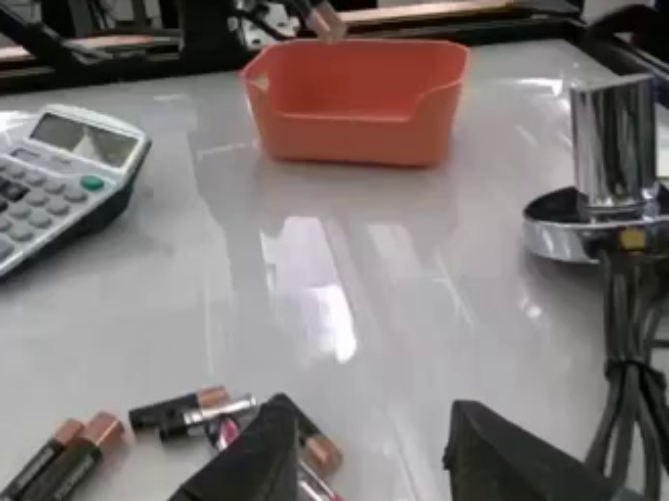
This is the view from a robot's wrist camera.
(1) Holding the gripper in place, does the calculator have to shift left to align with it horizontally?
A. No
B. Yes
Solution: A
(2) Versus the calculator, is the black-and-copper battery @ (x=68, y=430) closer or farther in camera depth?
A. closer
B. farther
Solution: A
(3) To put the black-and-copper battery at the calculator, which way in the frame must it move? Pick up or down.
A. down
B. up
Solution: B
